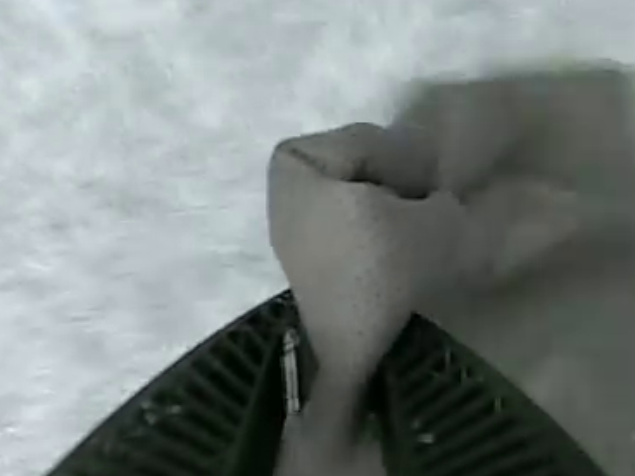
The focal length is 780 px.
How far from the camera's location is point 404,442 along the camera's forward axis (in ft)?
0.31

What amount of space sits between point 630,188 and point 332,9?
0.09m

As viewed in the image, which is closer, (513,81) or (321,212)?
(321,212)

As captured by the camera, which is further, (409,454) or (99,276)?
(99,276)

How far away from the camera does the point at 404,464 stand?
91mm

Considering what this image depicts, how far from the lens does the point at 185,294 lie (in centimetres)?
21.4

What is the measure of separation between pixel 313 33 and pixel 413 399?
12.9 centimetres

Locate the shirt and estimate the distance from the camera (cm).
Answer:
[521, 209], 18.6 cm

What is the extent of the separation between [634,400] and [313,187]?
0.428ft

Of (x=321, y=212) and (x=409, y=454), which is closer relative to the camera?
(x=409, y=454)

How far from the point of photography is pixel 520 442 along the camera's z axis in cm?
9.2

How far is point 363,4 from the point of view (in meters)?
0.21

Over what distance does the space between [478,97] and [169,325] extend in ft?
0.33

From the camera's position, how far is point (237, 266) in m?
0.21

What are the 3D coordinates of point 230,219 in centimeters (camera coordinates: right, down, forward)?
(-2.3, -0.5, 21.1)

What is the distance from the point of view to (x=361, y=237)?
11.2cm

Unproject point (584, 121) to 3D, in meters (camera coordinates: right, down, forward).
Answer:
(0.070, -0.031, 0.202)

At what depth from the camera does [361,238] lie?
0.11 metres
